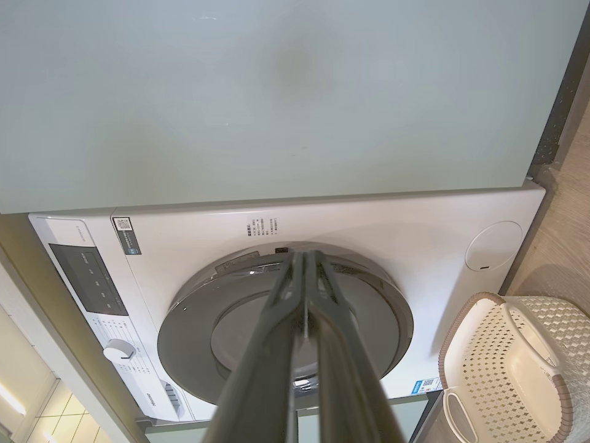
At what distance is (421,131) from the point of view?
0.41 metres

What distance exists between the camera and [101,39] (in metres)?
0.32

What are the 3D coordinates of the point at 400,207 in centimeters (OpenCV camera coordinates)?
(16.5, -2.2, 46.6)

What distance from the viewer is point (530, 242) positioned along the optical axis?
54.4cm

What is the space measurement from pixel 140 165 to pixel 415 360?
0.69 meters

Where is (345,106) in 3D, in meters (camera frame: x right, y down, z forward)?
(0.064, -0.148, 0.382)

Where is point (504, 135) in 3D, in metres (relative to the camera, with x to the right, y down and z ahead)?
(0.307, -0.126, 0.422)

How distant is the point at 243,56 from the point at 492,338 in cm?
66.3

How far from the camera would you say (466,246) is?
52.2cm

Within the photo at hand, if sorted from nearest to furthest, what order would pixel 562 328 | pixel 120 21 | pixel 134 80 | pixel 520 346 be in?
pixel 120 21 → pixel 134 80 → pixel 562 328 → pixel 520 346

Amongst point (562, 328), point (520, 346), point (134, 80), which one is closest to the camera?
point (134, 80)

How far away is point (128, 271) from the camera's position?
0.47 m

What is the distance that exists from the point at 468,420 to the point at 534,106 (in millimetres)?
568

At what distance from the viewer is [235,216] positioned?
44.5 cm

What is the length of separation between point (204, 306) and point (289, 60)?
0.39m

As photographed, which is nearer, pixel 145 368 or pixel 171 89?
pixel 171 89

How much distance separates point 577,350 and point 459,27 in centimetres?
44.7

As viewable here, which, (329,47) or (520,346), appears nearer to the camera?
(329,47)

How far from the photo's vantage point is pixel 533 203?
49.0cm

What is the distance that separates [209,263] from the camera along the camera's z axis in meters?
0.49

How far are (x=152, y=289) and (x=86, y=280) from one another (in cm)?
9.5

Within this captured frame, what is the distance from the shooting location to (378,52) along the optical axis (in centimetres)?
35.4

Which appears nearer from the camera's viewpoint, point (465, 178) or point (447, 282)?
point (465, 178)
